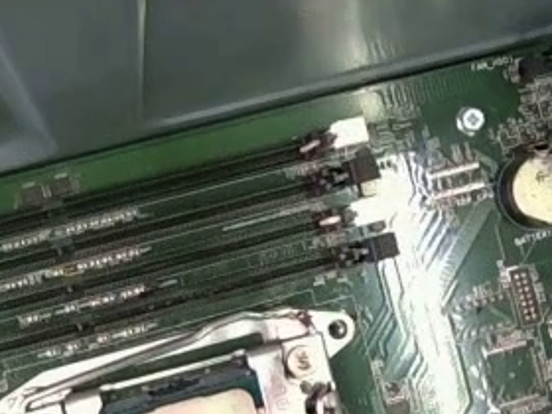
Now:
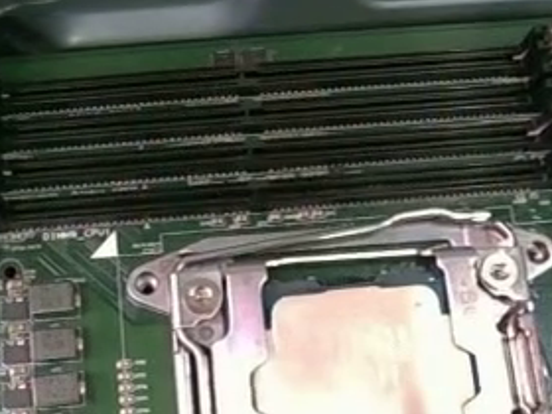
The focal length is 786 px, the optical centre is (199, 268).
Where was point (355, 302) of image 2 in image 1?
[182, 413]
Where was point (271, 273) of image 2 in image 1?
[105, 398]
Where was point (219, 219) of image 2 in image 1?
[54, 349]
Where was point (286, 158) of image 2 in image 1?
[103, 288]
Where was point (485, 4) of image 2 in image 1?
[268, 101]
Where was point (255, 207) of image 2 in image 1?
[84, 332]
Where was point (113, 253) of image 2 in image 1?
out of view
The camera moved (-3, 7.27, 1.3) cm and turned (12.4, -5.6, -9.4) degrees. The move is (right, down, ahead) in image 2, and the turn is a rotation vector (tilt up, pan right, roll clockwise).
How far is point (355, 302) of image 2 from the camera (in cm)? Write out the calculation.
In image 1: (182, 413)
Lens distortion: small
Corrected for the turn = (182, 413) rotated by (-12.4, 5.6, 9.4) degrees = (221, 600)
Shift in y = 600 - 302 = 298 px
Pixels from centre = 600 - 268 = 332 px
Depth = (focal length * move down - pixels from centre * move ahead) / shift = (786 * 7.27 - 332 * 1.3) / 298 = (5714.22 - 431.6) / 298 = 5282.62 / 298 = 17.7 cm
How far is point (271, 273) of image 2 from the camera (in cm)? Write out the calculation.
In image 1: (105, 398)
Lens distortion: small
Corrected for the turn = (105, 398) rotated by (-12.4, 5.6, 9.4) degrees = (144, 568)
Shift in y = 568 - 273 = 295 px
Pixels from centre = 568 - 268 = 300 px
Depth = (focal length * move down - pixels from centre * move ahead) / shift = (786 * 7.27 - 300 * 1.3) / 295 = (5714.22 - 390) / 295 = 5324.22 / 295 = 18.0 cm
